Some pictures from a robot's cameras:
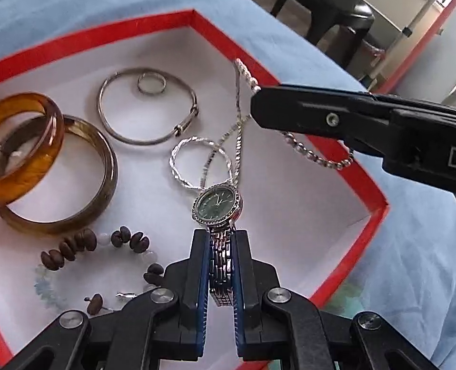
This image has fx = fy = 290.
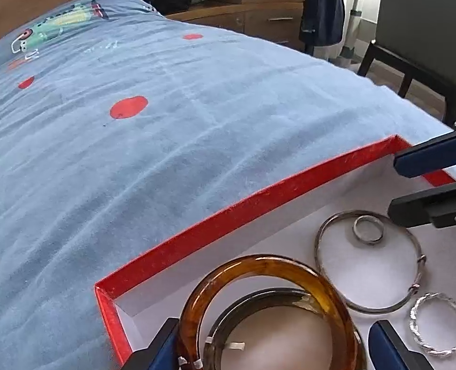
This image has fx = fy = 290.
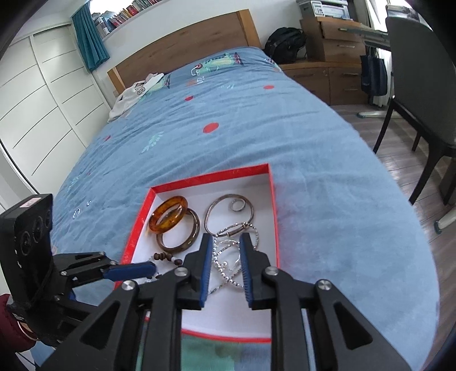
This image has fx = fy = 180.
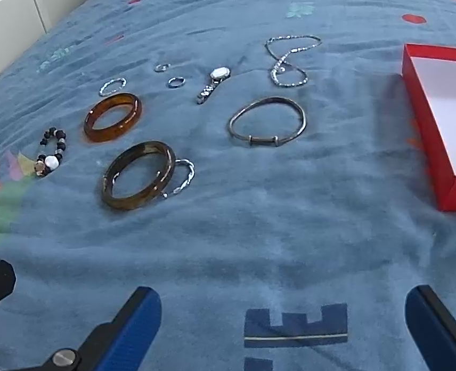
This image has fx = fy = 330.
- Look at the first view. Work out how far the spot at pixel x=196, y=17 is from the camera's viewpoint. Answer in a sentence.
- The camera is separated from the spot at pixel x=196, y=17 by 20.0 cm.
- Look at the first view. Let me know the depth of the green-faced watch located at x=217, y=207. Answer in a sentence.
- Along the camera's viewing axis, the green-faced watch located at x=217, y=207 is 12.7 cm out.
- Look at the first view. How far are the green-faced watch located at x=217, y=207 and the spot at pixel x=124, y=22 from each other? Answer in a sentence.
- The actual distance between the green-faced watch located at x=217, y=207 and the spot at pixel x=124, y=22 is close to 14.3 cm.
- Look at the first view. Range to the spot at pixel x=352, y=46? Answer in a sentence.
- The estimated depth of the spot at pixel x=352, y=46 from the camera is 111.2 cm.
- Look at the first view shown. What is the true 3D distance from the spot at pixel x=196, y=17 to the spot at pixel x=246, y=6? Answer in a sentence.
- As the crow flies, the spot at pixel x=196, y=17 to the spot at pixel x=246, y=6 is 17.5 cm.
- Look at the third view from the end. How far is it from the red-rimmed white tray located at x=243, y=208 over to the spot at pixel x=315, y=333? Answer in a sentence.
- The spot at pixel x=315, y=333 lies at a distance from the red-rimmed white tray located at x=243, y=208 of about 7.1 cm.
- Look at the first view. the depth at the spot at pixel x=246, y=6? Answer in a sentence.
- The distance from the camera to the spot at pixel x=246, y=6 is 33.2 cm.
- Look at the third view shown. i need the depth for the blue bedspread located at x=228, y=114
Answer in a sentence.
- The z-distance from the camera to the blue bedspread located at x=228, y=114 is 45.6 cm.
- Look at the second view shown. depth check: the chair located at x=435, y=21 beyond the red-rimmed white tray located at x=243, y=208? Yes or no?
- Yes.
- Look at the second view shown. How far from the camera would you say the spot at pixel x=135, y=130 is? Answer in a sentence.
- The distance between the lens and the spot at pixel x=135, y=130 is 25.9 cm.
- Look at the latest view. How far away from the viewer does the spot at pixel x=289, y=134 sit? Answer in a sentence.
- The camera is separated from the spot at pixel x=289, y=134 by 27.6 cm.
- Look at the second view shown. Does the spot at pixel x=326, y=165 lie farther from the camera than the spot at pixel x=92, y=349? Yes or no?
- Yes.
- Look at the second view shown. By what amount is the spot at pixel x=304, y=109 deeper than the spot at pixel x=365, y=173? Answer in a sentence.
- The spot at pixel x=304, y=109 is more remote from the camera than the spot at pixel x=365, y=173 by 8.3 cm.
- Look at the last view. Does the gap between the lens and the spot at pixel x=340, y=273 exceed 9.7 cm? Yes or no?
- Yes.
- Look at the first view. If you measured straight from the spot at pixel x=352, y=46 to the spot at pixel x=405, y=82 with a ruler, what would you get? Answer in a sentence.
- The spot at pixel x=405, y=82 lies at a distance from the spot at pixel x=352, y=46 of about 124.0 cm.
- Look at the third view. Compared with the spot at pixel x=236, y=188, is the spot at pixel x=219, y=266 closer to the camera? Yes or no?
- Yes.
